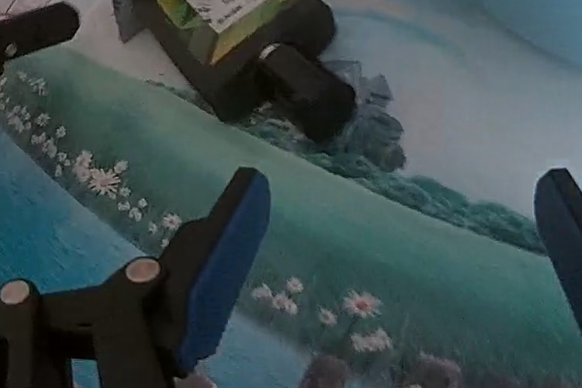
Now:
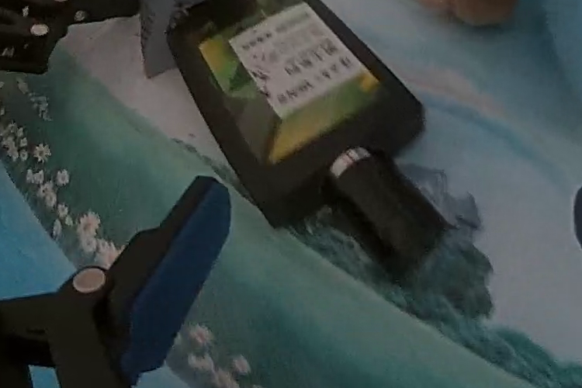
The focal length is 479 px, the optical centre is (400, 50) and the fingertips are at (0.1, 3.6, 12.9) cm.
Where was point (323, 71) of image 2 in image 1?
out of view
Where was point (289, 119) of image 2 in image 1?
[225, 32]
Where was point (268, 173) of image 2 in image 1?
[209, 72]
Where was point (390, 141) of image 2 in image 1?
[308, 40]
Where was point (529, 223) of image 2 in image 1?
[434, 91]
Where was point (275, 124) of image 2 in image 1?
[215, 39]
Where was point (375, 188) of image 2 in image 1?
[294, 64]
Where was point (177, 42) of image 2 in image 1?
[141, 2]
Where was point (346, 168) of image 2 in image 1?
[269, 53]
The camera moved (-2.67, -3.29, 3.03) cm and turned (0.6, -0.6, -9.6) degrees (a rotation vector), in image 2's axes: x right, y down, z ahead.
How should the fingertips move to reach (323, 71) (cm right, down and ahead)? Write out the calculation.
In image 1: out of view, so can't triangulate
Depth ≈ 14.0 cm
Right of the camera = (x - centre x) · depth / focal length = (323 - 400) · 14.0 / 479 = -2.3 cm
Down from the camera = (y - centre y) · depth / focal length = (71 - 50) · 14.0 / 479 = 0.6 cm
Offset = (right, down, depth) - fingertips = (-2.3, 0.6, 14.0) - (0.1, 3.6, 12.9) = (-2.4, -3.0, 1.1) cm
Between the fingers? no
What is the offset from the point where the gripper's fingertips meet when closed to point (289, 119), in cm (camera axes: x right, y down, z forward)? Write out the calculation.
In image 1: (225, 32)
Lens distortion: small
Without the rotation = (225, 32) rotated by (-0.6, 0.6, 9.6) degrees = (236, 9)
Disparity in y = 9 - 119 = -110 px
Pixels from centre = 9 - 50 = -41 px
Depth = (focal length · move down - pixels from centre · move ahead) / disparity = (479 · (-3.29) - (-41) · 3.03) / (-110) = (-1575.91 - (-124.23)) / (-110) = -1451.68 / (-110) = 13.2 cm
Right of the camera = (x - centre x) · depth / focal length = (289 - 400) · 13.2 / 479 = -3.1 cm
Down from the camera = (y - centre y) · depth / focal length = (119 - 50) · 13.2 / 479 = 1.9 cm
Offset = (right, down, depth) - fingertips = (-3.1, 1.9, 13.2) - (0.1, 3.6, 12.9) = (-3.2, -1.7, 0.3) cm
Between the fingers? maybe
